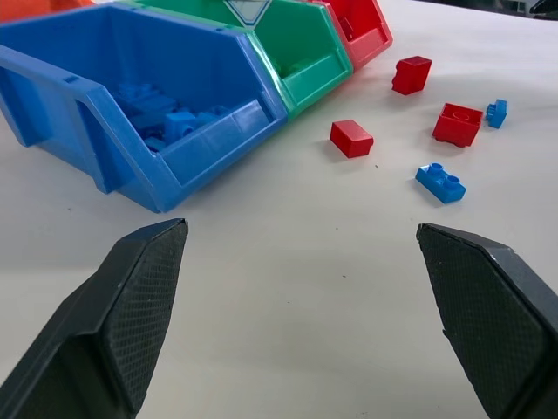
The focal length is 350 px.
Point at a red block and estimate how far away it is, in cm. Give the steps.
Location: (347, 135)
Edge pixels: (334, 122), (366, 154)
Size in pixels = √((366 - 334)² + (154 - 122)²) = 45 px
True size ≈ 3.5 cm
Distance = focal length · true size / size in pixels = 350 · 3.5 / 45 = 27.2 cm
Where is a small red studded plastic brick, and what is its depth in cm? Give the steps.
Location: (410, 80)
Edge pixels: (404, 94), (416, 56)
Size in pixels = √((416 - 404)² + (94 - 56)²) = 40 px
True size ≈ 3.9 cm
Distance = focal length · true size / size in pixels = 350 · 3.9 / 40 = 34.1 cm
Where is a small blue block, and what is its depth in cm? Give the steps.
Location: (446, 187)
Edge pixels: (422, 166), (460, 198)
Size in pixels = √((460 - 422)² + (198 - 166)²) = 50 px
True size ≈ 3.2 cm
Distance = focal length · true size / size in pixels = 350 · 3.2 / 50 = 22.4 cm
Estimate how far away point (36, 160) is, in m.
0.254
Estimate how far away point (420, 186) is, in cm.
23.6
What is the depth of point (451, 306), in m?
0.084
